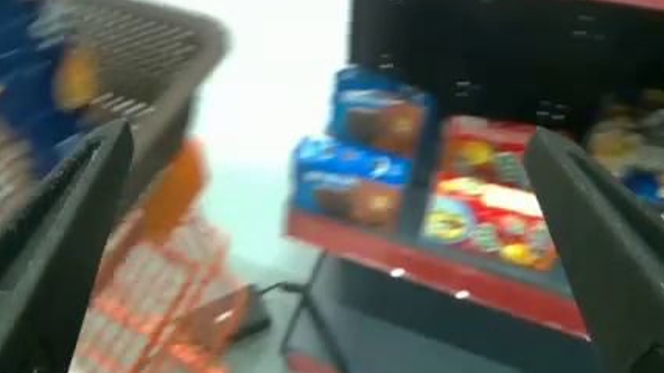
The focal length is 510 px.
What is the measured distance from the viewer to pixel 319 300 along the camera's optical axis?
3.445 ft

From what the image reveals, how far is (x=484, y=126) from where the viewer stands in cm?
66.7

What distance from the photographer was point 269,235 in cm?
132.6

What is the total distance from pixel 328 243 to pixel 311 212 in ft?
0.16

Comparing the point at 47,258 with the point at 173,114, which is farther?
the point at 173,114

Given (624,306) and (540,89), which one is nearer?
(624,306)

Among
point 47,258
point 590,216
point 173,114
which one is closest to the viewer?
point 47,258

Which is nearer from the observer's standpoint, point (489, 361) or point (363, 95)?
point (363, 95)

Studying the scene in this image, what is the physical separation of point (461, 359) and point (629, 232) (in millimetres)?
982

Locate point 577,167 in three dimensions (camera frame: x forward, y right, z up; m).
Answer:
(0.116, 0.053, 0.004)

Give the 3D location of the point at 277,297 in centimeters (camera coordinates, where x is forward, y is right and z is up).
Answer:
(118.4, -12.8, -25.6)

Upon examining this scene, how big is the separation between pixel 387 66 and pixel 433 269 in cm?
28.4

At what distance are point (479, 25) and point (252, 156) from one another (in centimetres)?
95.3

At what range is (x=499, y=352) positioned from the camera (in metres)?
1.02

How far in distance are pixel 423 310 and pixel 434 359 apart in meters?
0.10

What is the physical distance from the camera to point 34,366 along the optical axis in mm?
76

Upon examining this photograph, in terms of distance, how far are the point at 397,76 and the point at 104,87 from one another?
44.0 cm

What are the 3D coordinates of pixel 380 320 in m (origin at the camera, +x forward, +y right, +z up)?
(1.037, 0.093, -0.267)

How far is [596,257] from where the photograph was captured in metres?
0.10

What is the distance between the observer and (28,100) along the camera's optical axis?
0.876ft

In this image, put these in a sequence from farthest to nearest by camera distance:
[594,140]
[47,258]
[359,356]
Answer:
1. [359,356]
2. [594,140]
3. [47,258]

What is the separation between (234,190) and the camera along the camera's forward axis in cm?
141.5

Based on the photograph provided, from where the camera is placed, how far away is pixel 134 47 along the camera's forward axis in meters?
0.36
